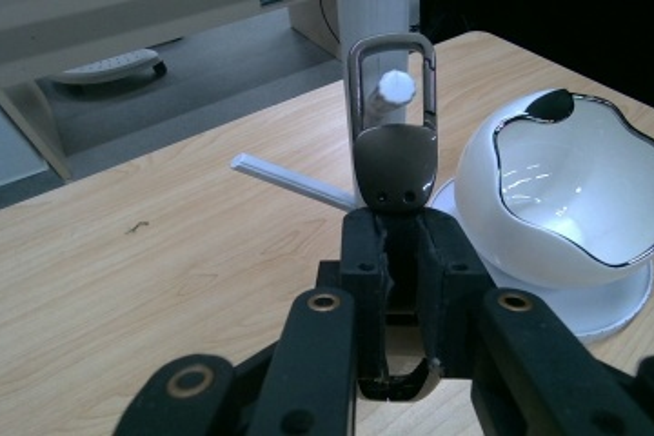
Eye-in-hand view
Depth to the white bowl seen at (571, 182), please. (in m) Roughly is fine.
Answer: 0.30 m, roughly.
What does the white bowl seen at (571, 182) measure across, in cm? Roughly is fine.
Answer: Approximately 12 cm.
